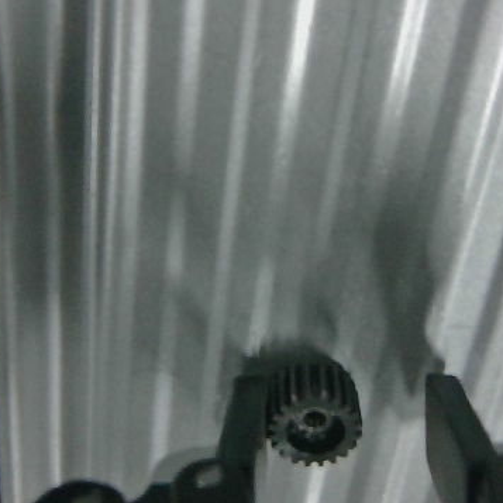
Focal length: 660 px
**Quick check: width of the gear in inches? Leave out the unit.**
0.8

